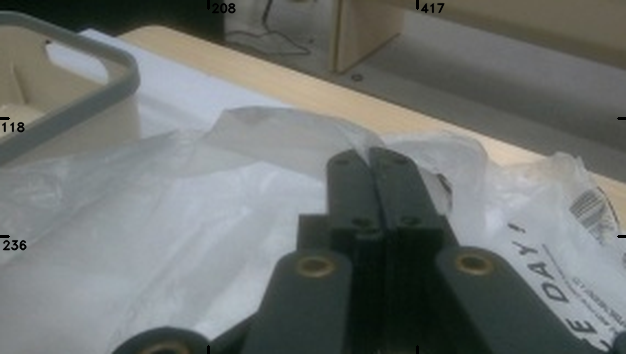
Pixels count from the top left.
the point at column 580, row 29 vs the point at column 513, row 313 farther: The point at column 580, row 29
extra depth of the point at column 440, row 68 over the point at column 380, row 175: 198.1 cm
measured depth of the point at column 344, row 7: 177.0 cm
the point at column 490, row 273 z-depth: 6.8 cm
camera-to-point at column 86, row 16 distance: 112.3 cm
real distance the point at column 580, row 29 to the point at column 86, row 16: 136.4 cm
